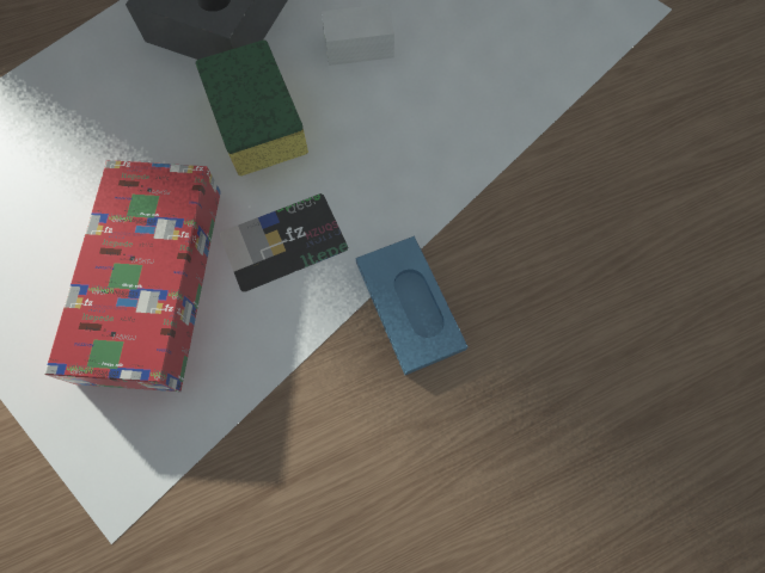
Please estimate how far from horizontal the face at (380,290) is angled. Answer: 0°
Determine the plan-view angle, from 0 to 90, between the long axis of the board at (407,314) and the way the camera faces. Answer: 23°
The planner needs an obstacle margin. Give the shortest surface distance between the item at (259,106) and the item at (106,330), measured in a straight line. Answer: 19 millimetres
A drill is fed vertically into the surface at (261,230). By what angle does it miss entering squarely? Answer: 0°
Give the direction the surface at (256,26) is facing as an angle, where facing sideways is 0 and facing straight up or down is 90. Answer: 0°
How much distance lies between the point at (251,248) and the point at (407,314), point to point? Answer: 128 millimetres
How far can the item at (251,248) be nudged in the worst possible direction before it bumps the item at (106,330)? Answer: 6 millimetres
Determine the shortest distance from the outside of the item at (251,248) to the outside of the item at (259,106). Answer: 38 millimetres
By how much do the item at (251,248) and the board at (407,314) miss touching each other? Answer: 12 millimetres
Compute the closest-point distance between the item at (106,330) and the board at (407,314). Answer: 112 millimetres
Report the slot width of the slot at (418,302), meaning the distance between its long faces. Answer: 24 millimetres
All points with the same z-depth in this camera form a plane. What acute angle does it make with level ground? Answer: 20°
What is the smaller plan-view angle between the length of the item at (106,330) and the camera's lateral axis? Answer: 86°
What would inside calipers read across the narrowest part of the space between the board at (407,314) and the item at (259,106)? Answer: 103 millimetres
